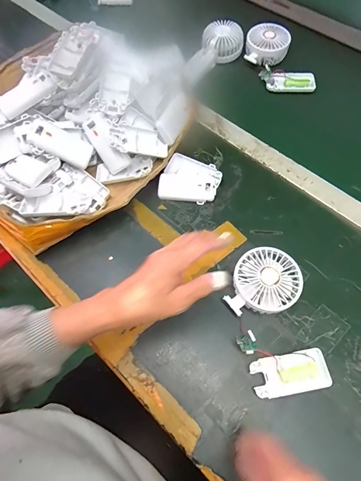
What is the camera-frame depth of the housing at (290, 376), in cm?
37.4
